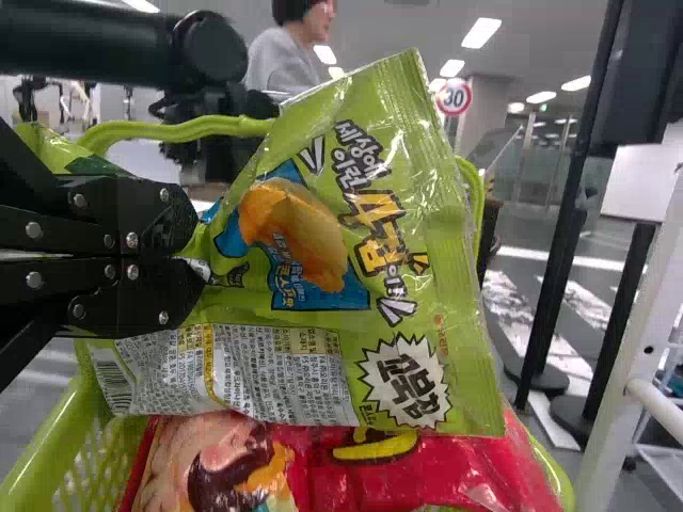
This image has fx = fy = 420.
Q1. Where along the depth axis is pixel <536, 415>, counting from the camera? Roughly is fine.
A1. The distance from the camera to pixel <536, 415> comes out to 1.8m.

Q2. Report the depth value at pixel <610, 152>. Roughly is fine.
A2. From the lens, pixel <610, 152> is about 1.5m away.

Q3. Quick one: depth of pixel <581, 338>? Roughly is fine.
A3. Looking through the camera, pixel <581, 338> is about 2.7m away.

